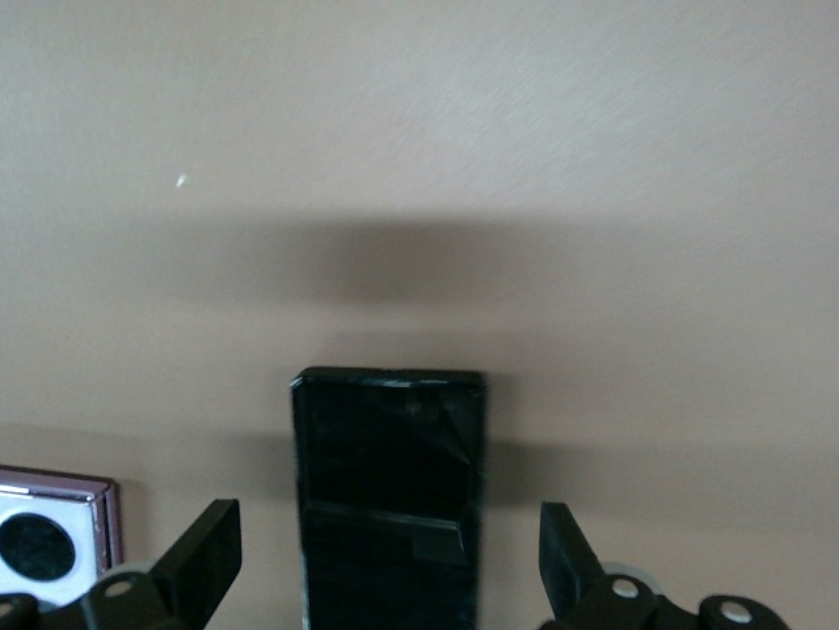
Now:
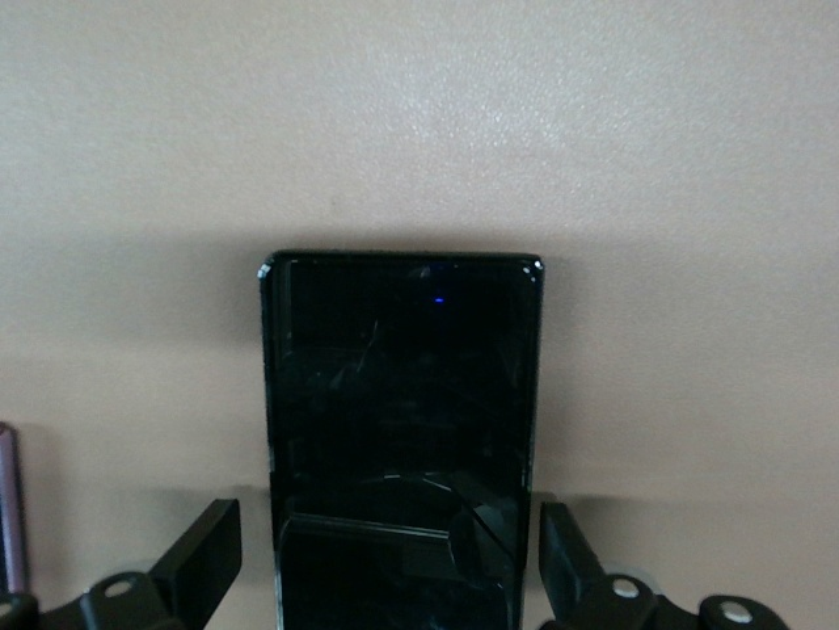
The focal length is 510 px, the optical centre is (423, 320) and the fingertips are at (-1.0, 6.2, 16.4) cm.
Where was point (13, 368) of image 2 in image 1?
[116, 443]
